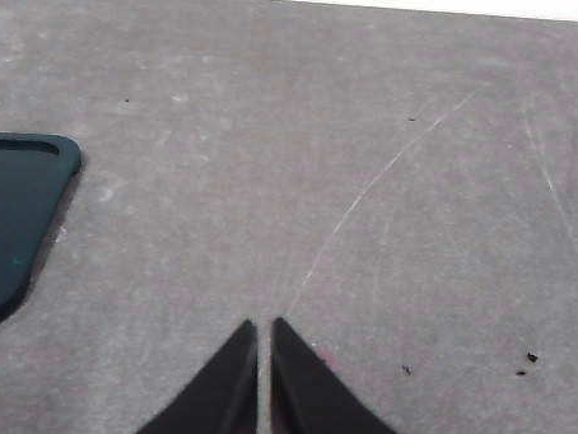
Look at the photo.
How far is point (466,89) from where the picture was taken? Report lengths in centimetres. Approx. 52.1 centimetres
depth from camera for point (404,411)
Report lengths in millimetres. Approx. 245 millimetres
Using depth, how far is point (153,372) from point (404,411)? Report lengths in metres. Approx. 0.106 metres
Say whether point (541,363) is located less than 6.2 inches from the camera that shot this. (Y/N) N
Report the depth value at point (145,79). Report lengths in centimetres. Approx. 46.8 centimetres
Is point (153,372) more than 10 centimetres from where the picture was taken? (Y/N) Y
